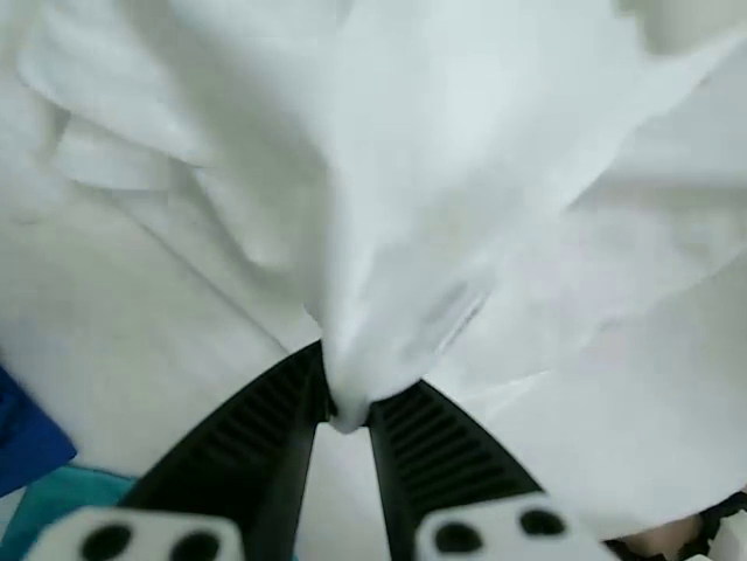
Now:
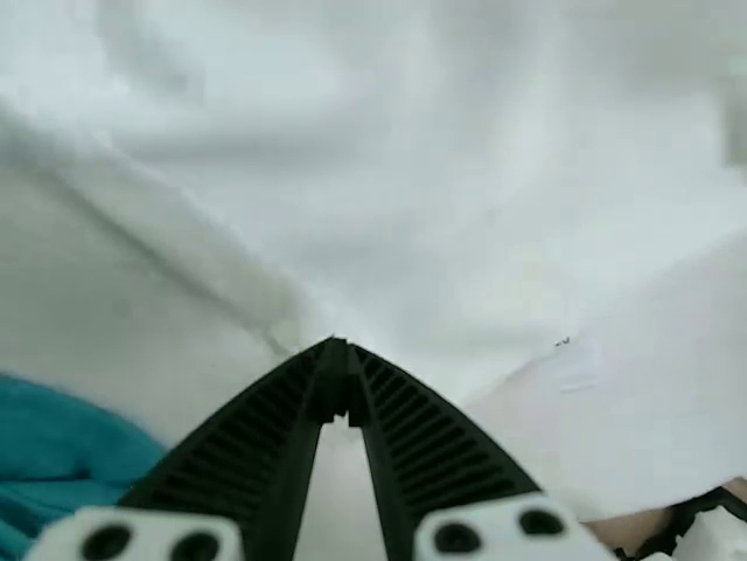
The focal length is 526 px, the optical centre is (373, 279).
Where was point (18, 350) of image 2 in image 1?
[151, 461]
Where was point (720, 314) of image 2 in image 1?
[699, 359]
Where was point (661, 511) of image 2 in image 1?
[691, 518]
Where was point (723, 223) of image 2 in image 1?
[680, 292]
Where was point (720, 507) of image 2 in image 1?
[742, 511]
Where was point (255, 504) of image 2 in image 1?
on the gripper
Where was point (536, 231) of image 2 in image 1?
[525, 322]
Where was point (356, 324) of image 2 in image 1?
hidden
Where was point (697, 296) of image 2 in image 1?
[674, 348]
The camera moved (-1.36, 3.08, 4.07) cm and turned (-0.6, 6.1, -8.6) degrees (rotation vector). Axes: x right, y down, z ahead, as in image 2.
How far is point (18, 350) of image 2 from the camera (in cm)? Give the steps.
In image 1: (151, 461)
Lens distortion: small
With the camera's turn undone = (151, 461) rotated by (0.6, -6.1, 8.6) degrees = (56, 423)
Disparity in y = 423 - 350 = 73 px
Pixels from centre = 423 - 279 = 144 px
Depth = (focal length * move down - pixels from centre * move ahead) / disparity = (526 * 3.08 - 144 * 4.07) / 73 = (1620.08 - 586.08) / 73 = 1034 / 73 = 14.2 cm
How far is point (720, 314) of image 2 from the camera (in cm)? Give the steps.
In image 1: (699, 359)
Lens distortion: small
With the camera's turn undone = (699, 359) rotated by (0.6, -6.1, 8.6) degrees = (612, 390)
Disparity in x = 612 - 720 = -108 px
Pixels from centre = 612 - 373 = 239 px
Depth = (focal length * move right - pixels from centre * move ahead) / disparity = (526 * (-1.36) - 239 * 4.07) / (-108) = (-715.36 - 972.73) / (-108) = -1688.09 / (-108) = 15.6 cm
